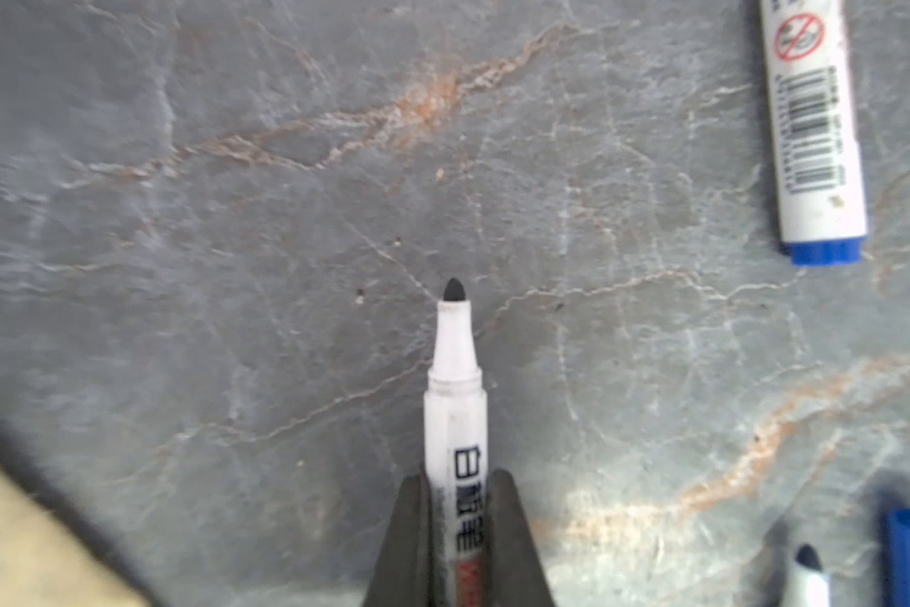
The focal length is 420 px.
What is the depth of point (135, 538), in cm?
10.2
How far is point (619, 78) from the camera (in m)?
0.101
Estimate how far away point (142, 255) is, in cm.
10.1
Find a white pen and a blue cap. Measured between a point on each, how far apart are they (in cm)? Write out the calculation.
White pen: at (453, 404), depth ≈ 8.5 cm
Blue cap: at (842, 250), depth ≈ 9.0 cm
Offset across the image ≈ 8.8 cm
Depth offset = 9.0 − 8.5 = 0.5 cm
Distance = √(offset across the image² + depth offset²) = √(8.8² + 0.5²) = 8.8 cm
